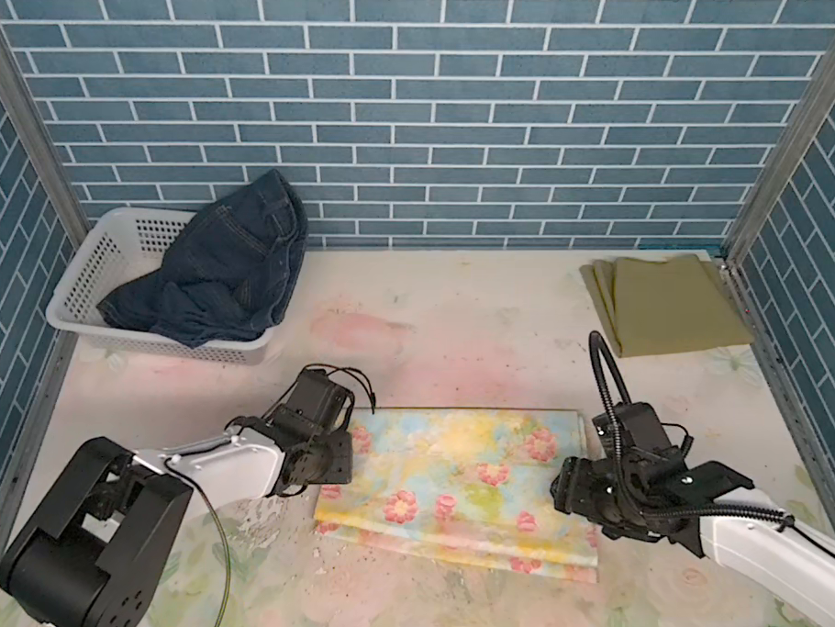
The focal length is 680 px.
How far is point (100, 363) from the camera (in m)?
1.089
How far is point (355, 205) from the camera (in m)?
1.204
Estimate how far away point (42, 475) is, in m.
0.962
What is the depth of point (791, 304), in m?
1.120
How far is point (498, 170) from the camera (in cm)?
114.2
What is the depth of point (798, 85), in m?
1.027
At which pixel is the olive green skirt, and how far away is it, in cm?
(683, 303), 114.1 cm
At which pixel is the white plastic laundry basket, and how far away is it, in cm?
(126, 239), 117.0 cm
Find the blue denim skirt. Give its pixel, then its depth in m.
(236, 265), 1.162 m
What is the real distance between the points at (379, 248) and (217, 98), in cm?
40.5
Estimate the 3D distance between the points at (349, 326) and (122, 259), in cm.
41.5
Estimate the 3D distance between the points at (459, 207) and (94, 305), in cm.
64.1
